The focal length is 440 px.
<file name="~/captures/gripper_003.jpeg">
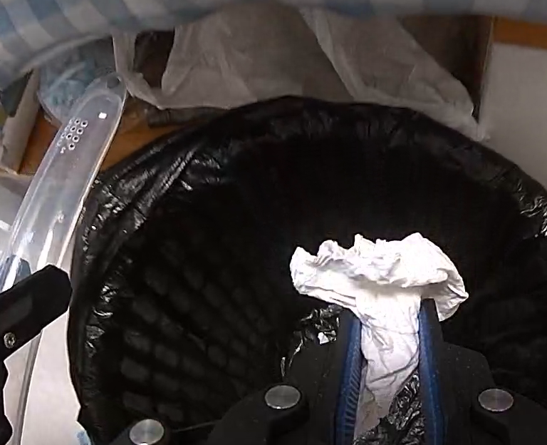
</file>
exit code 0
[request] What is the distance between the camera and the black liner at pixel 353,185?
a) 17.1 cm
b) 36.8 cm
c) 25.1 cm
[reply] c
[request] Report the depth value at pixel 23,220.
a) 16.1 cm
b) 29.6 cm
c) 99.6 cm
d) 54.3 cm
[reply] a
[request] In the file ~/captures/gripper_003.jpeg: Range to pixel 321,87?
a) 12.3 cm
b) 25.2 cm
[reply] b
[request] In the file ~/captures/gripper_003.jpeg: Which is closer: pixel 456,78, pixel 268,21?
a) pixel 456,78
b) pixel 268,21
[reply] a
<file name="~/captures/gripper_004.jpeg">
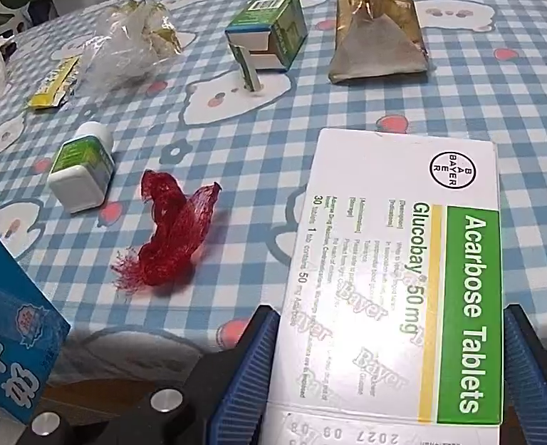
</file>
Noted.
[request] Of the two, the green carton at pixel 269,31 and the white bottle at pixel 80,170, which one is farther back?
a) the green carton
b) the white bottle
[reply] a
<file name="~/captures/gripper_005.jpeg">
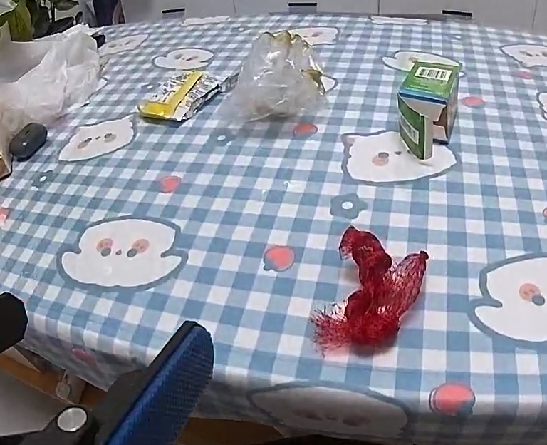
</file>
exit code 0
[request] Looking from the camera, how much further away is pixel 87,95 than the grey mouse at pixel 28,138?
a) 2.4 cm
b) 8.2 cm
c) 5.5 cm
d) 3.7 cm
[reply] b
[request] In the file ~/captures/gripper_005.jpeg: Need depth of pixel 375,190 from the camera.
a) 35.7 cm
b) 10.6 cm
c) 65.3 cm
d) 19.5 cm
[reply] a
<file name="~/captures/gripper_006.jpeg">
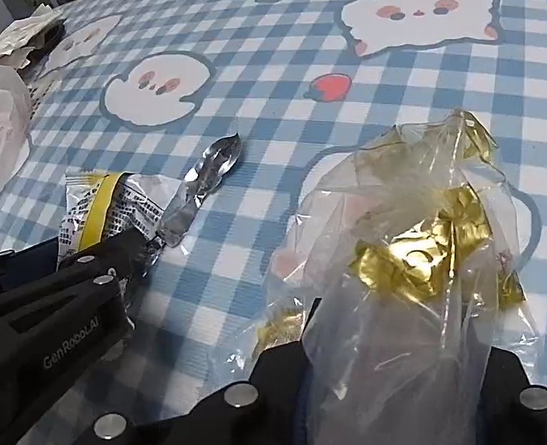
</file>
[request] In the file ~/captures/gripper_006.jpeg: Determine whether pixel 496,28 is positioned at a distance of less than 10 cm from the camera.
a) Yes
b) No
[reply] b
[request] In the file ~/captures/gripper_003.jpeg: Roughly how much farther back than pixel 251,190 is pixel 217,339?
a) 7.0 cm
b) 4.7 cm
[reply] a
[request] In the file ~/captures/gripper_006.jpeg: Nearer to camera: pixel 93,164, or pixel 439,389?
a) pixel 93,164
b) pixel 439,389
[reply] b
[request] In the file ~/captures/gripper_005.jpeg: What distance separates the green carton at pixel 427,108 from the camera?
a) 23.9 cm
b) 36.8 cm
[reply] b
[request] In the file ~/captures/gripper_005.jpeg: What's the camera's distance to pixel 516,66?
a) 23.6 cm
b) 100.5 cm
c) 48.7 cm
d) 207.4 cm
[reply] c
